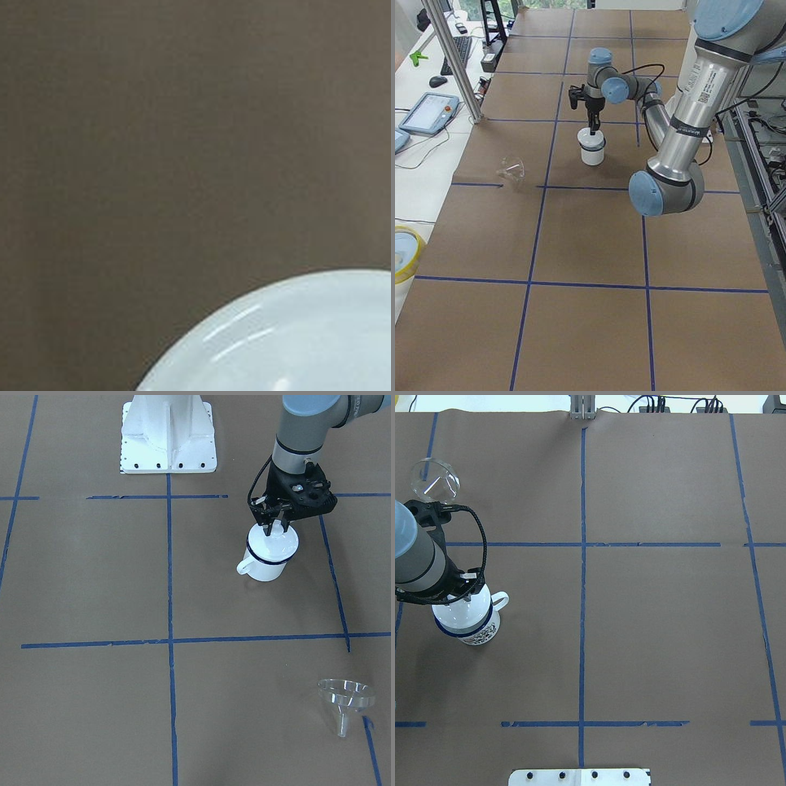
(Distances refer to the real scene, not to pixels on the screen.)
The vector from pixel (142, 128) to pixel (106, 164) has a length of 1.8 cm.
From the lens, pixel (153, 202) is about 30.9 cm away.
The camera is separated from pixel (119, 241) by 31.0 cm.
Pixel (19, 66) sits 31.8 cm from the camera.
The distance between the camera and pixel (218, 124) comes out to 30.7 cm.
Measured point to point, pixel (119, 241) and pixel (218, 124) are 5.3 cm apart.
